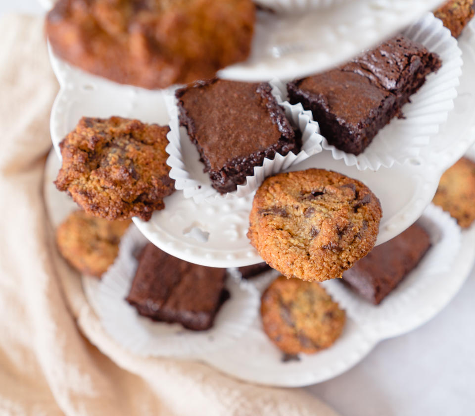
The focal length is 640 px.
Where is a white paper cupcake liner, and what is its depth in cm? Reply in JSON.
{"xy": [418, 108], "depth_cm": 30.4}
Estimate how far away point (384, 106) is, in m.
0.290
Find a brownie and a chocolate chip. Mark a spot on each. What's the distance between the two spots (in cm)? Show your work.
Brownie: pixel (364, 91), depth: about 29.3 cm
Chocolate chip: pixel (273, 212), depth: about 28.1 cm
Offset across the image: about 7.0 cm
Depth offset = 29.3 - 28.1 = 1.2 cm
Distance = sqrt(offset across the image^2 + depth offset^2) = sqrt(7.0^2 + 1.2^2) = 7.1 cm
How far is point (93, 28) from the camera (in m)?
0.204
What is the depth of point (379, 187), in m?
0.295
